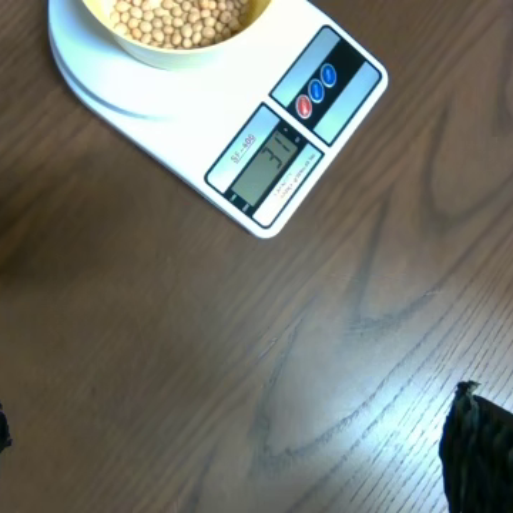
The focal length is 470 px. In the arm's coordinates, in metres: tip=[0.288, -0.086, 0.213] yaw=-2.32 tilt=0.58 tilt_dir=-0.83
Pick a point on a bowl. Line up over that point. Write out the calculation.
Bowl: at (161, 57)
Going straight down, the gripper lands at: (208, 347)
Error right in the image: about -0.031 m
Error up in the image: about 0.165 m
Image right, in the arm's axes = (cos(yaw), sin(yaw)) = (cos(-2.32), sin(-2.32)) = (-0.681, -0.732)
Image up, in the arm's axes = (-sin(yaw), cos(yaw)) = (0.732, -0.681)
Move = error right * image right + error up * image up = -0.031 * (-0.681, -0.732) + 0.165 * (0.732, -0.681) = (0.142, -0.090) m
Goal = tip + move = (0.288, -0.086) + (0.142, -0.090) = (0.430, -0.176) m
Distance to move = sqrt(0.142^2 + (-0.090)^2) = 0.168 m
Lined up before the move (within 0.02 m)? 0.168 >= 0.02, so no
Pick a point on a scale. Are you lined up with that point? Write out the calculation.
Scale: at (247, 121)
Going straight down, the gripper lands at: (208, 347)
Error right in the image: about 0.022 m
Error up in the image: about 0.149 m
Image right, in the arm's axes = (cos(yaw), sin(yaw)) = (cos(-2.32), sin(-2.32)) = (-0.681, -0.732)
Image up, in the arm's axes = (-sin(yaw), cos(yaw)) = (0.732, -0.681)
Move = error right * image right + error up * image up = 0.022 * (-0.681, -0.732) + 0.149 * (0.732, -0.681) = (0.094, -0.118) m
Goal = tip + move = (0.288, -0.086) + (0.094, -0.118) = (0.382, -0.204) m
Distance to move = sqrt(0.094^2 + (-0.118)^2) = 0.151 m
Lined up (within 0.02 m)? 0.151 >= 0.02, so no
